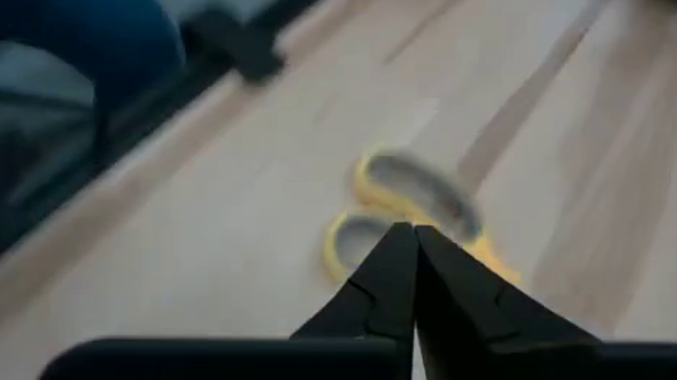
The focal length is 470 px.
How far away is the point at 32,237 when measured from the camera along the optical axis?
0.666 ft

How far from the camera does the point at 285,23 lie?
268mm

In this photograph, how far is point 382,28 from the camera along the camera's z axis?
0.903ft

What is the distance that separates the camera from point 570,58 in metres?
0.28

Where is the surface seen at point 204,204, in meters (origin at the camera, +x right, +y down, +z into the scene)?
(-0.060, 0.006, 0.218)

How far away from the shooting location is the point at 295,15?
0.890 feet

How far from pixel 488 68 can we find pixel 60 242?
0.24 metres

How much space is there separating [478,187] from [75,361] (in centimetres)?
22.1

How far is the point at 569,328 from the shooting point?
6.0 cm

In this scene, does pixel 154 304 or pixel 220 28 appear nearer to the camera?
pixel 154 304

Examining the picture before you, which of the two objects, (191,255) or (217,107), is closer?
(191,255)

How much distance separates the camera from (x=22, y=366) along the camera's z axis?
18.4 cm

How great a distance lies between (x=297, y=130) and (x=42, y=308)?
0.13 meters

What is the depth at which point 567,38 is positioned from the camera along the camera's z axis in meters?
0.29

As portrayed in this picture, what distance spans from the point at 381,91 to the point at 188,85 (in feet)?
0.33

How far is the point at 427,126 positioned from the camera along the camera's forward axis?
24.9 centimetres

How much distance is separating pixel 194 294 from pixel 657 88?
29.6 centimetres

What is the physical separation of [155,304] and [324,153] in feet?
0.33

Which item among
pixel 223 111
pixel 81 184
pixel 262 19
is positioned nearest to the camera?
pixel 81 184

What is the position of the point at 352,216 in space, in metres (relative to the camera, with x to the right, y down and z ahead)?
(0.007, 0.012, 0.220)

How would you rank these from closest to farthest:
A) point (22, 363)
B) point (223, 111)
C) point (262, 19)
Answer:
point (22, 363), point (223, 111), point (262, 19)

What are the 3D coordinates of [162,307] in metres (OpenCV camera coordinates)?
(-0.071, 0.047, 0.198)
